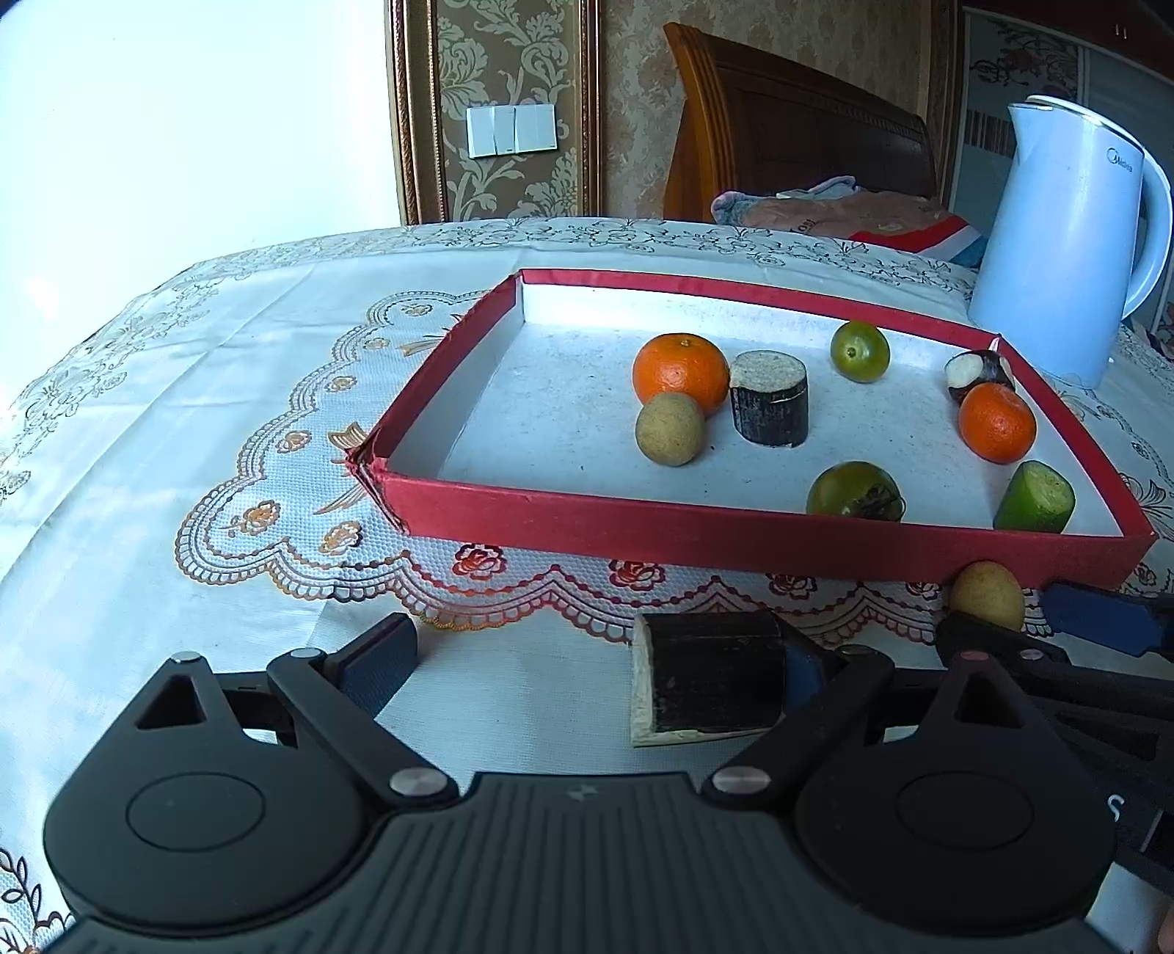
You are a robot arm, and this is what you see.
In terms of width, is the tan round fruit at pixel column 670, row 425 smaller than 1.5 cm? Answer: No
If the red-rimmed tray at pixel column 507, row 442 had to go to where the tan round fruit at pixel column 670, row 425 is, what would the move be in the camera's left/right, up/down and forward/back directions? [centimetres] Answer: Right 6.4 cm, up 0.4 cm, back 2.8 cm
